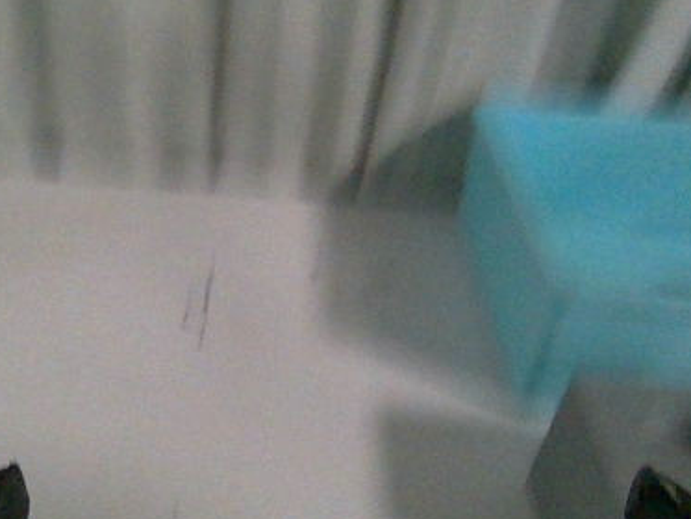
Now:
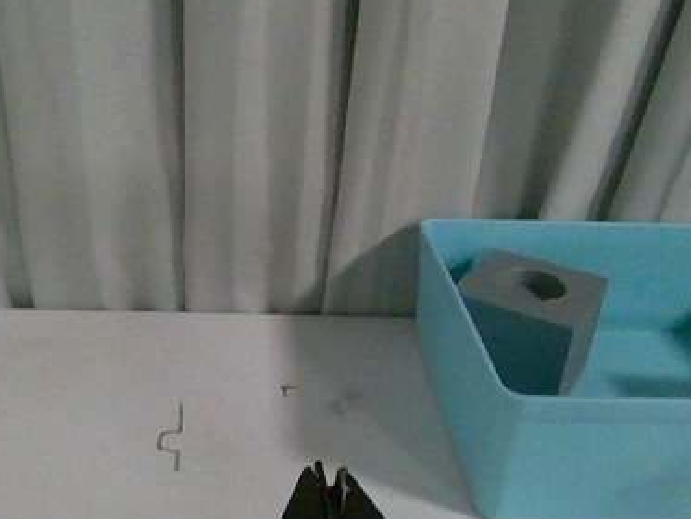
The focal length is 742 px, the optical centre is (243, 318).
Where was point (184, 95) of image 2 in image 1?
out of view
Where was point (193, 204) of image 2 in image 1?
[233, 73]
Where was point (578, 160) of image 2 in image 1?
[653, 46]
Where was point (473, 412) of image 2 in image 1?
[515, 304]
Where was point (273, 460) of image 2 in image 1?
[302, 343]
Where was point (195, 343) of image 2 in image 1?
[226, 223]
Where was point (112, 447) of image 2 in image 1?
[137, 319]
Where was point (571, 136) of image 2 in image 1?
[648, 18]
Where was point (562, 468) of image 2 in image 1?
[604, 365]
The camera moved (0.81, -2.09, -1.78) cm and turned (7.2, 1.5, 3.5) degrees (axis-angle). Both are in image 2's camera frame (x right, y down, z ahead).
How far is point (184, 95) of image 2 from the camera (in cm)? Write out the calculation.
Match in image 1: out of view, so can't triangulate
Estimated depth ≈ 54.3 cm
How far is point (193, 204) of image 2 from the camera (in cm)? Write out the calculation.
Match in image 1: (233, 73)
Lens distortion: small
Without the rotation = (233, 73) rotated by (-7.2, -1.5, -3.5) degrees = (203, 174)
Parallax in y = 174 - 204 = -30 px
Pixels from centre = 174 - 318 = -144 px
Depth = (focal length × move down - pixels from centre × move ahead) / parallax = (742 × (-2.09) - (-144) × (-1.78)) / (-30) = (-1550.78 - 256.32) / (-30) = -1807.1 / (-30) = 60.2 cm
